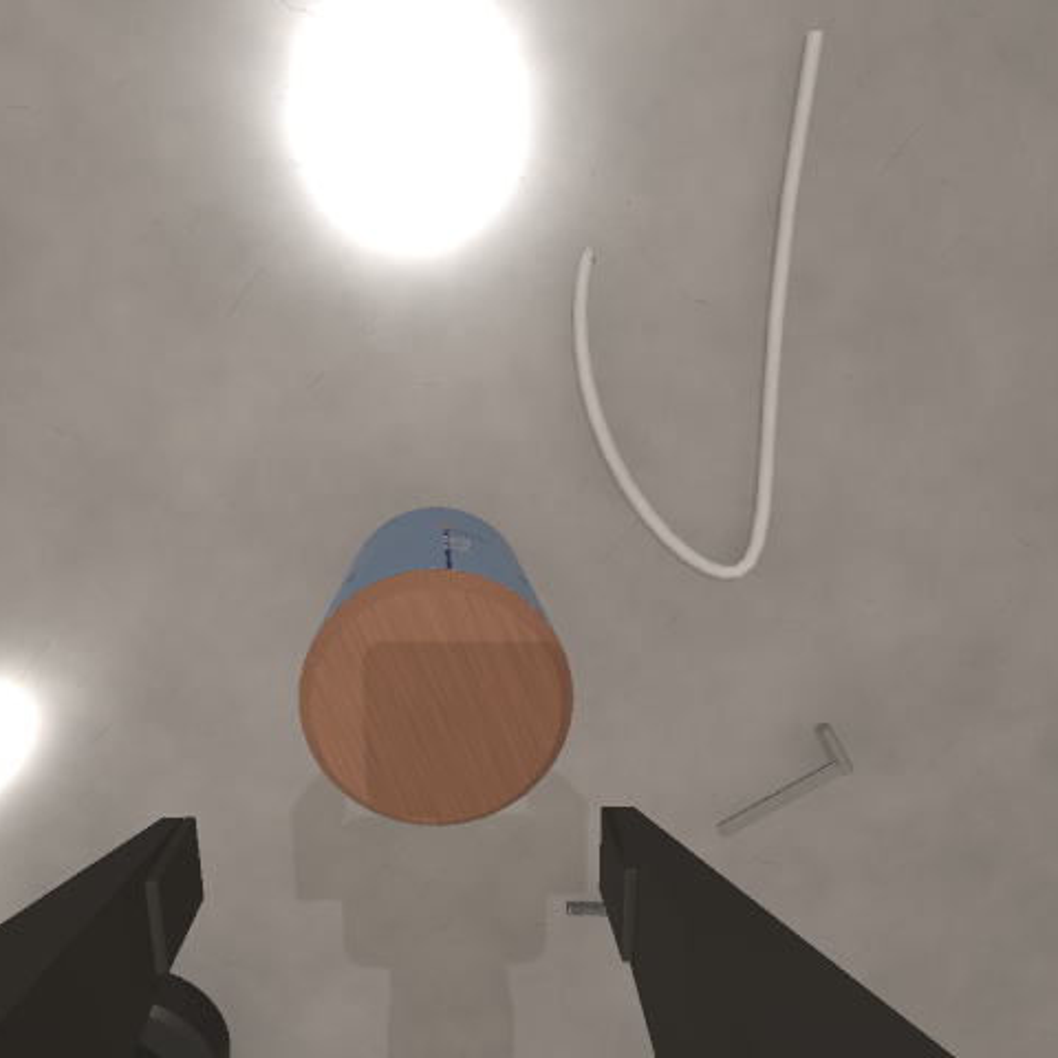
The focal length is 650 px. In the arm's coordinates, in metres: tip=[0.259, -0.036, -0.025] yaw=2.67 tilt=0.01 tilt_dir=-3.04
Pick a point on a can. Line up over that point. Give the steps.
Can: at (435, 675)
Going straight down, the gripper lands at: (410, 727)
Error right in the image ≈ 0.007 m
Error up in the image ≈ 0.015 m
Image right, in the arm's axes = (cos(yaw), sin(yaw)) = (cos(2.67), sin(2.67)) = (-0.891, 0.454)
Image up, in the arm's axes = (-sin(yaw), cos(yaw)) = (-0.454, -0.891)
Move = error right × image right + error up × image up = 0.007 × (-0.891, 0.454) + 0.015 × (-0.454, -0.891) = (-0.013, -0.010) m
Target = tip + move = (0.259, -0.036) + (-0.013, -0.010) = (0.246, -0.046) m
Distance to move = √((-0.013)² + (-0.010)²) = 0.016 m
Already lined up (within 0.02 m)? 0.016 < 0.02, so yes
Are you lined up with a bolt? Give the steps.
Bolt: at (585, 909)
Going straight down, the gripper lands at: (410, 727)
Error right in the image ≈ 0.072 m
Error up in the image ≈ -0.148 m
Image right, in the arm's axes = (cos(yaw), sin(yaw)) = (cos(2.67), sin(2.67)) = (-0.891, 0.454)
Image up, in the arm's axes = (-sin(yaw), cos(yaw)) = (-0.454, -0.891)
Move = error right × image right + error up × image up = 0.072 × (-0.891, 0.454) + (-0.148) × (-0.454, -0.891) = (0.003, 0.165) m
Target = tip + move = (0.259, -0.036) + (0.003, 0.165) = (0.262, 0.129) m
Distance to move = √(0.003² + 0.165²) = 0.165 m
Lined up (within 0.02 m)? 0.165 ≥ 0.02, so no
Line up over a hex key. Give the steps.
Hex key: at (794, 790)
Going straight down, the gripper lands at: (410, 727)
Error right in the image ≈ 0.167 m
Error up in the image ≈ -0.091 m
Image right, in the arm's axes = (cos(yaw), sin(yaw)) = (cos(2.67), sin(2.67)) = (-0.891, 0.454)
Image up, in the arm's axes = (-sin(yaw), cos(yaw)) = (-0.454, -0.891)
Move = error right × image right + error up × image up = 0.167 × (-0.891, 0.454) + (-0.091) × (-0.454, -0.891) = (-0.107, 0.157) m
Target = tip + move = (0.259, -0.036) + (-0.107, 0.157) = (0.152, 0.121) m
Distance to move = √((-0.107)² + 0.157²) = 0.190 m
Already lined up (within 0.02 m)? 0.190 ≥ 0.02, so no
